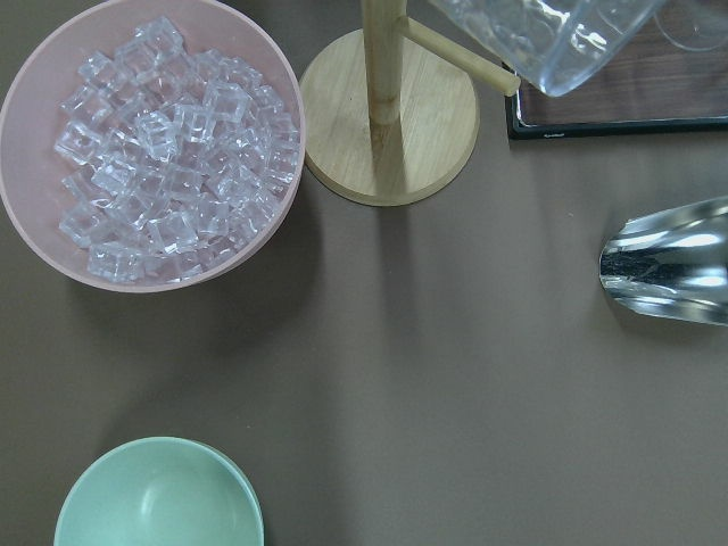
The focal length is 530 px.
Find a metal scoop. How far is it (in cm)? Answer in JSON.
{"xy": [670, 263], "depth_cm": 38.7}
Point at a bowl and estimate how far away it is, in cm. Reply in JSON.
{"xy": [158, 501], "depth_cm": 39.6}
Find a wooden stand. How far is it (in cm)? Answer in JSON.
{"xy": [391, 124], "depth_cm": 42.1}
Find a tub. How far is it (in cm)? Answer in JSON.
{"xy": [34, 216], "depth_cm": 34.3}
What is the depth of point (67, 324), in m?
0.416
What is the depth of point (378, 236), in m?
0.420
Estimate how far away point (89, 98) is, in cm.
37.9
